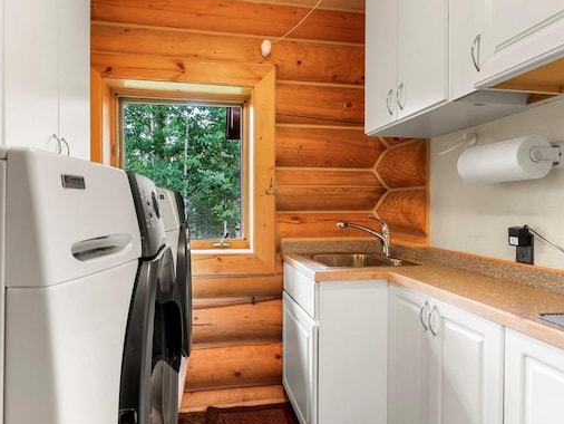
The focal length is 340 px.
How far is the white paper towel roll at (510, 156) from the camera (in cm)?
122.0
